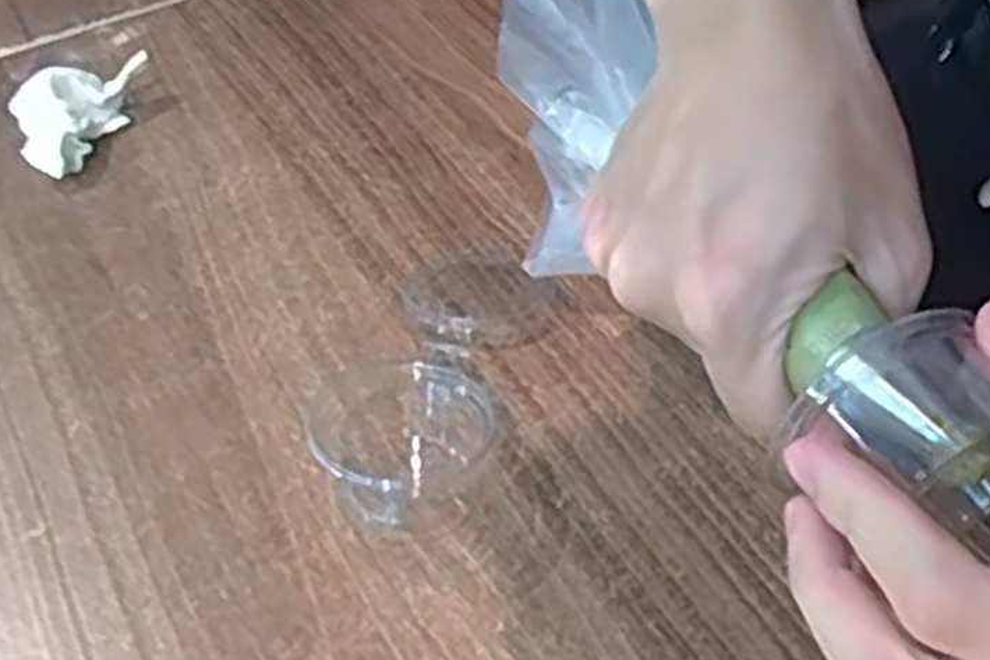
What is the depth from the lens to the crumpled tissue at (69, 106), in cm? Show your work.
Opposite edges: (25, 159), (147, 52)
Real size across the line of sight ≈ 7.3 cm
Size in the image = √((147 - 25)² + (159 - 52)²) = 162 px
Focal length ≈ 1110 px
Distance = focal length × real size / size in the image = 1110 × 7.3 / 162 = 50.0 cm
